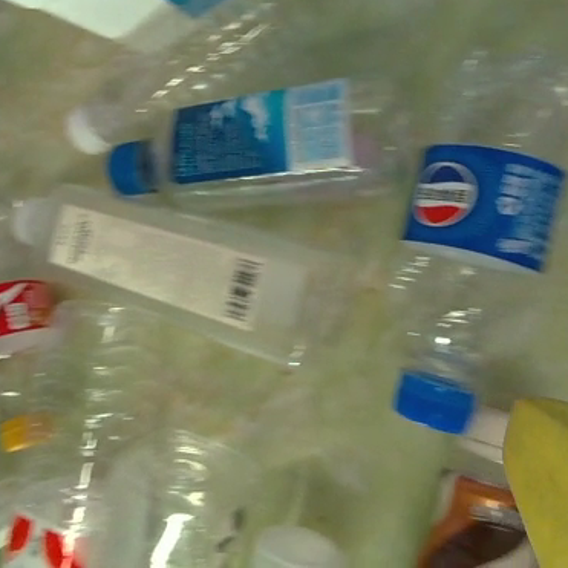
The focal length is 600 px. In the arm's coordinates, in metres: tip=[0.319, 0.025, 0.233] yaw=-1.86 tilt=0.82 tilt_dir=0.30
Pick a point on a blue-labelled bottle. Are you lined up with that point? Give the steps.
Blue-labelled bottle: at (490, 178)
Going straight down, the gripper lands at: (450, 366)
Error right in the image ≈ 0.026 m
Error up in the image ≈ 0.071 m
Image right, in the arm's axes = (cos(yaw), sin(yaw)) = (cos(-1.86), sin(-1.86)) = (-0.285, -0.958)
Image up, in the arm's axes = (-sin(yaw), cos(yaw)) = (0.958, -0.285)
Move = error right × image right + error up × image up = 0.026 × (-0.285, -0.958) + 0.071 × (0.958, -0.285) = (0.061, -0.045) m
Target = tip + move = (0.319, 0.025) + (0.061, -0.045) = (0.380, -0.020) m
Length of the move = √(0.061² + (-0.045)²) = 0.076 m
Lined up (within 0.02 m)? 0.076 ≥ 0.02, so no
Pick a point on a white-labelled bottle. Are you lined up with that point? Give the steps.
White-labelled bottle: at (326, 140)
Going straight down, the gripper lands at: (450, 366)
Error right in the image ≈ -0.038 m
Error up in the image ≈ 0.098 m
Image right, in the arm's axes = (cos(yaw), sin(yaw)) = (cos(-1.86), sin(-1.86)) = (-0.285, -0.958)
Image up, in the arm's axes = (-sin(yaw), cos(yaw)) = (0.958, -0.285)
Move = error right × image right + error up × image up = -0.038 × (-0.285, -0.958) + 0.098 × (0.958, -0.285) = (0.105, 0.008) m
Target = tip + move = (0.319, 0.025) + (0.105, 0.008) = (0.424, 0.033) m
Length of the move = √(0.105² + 0.008²) = 0.105 m
Lined up (within 0.02 m)? 0.105 ≥ 0.02, so no
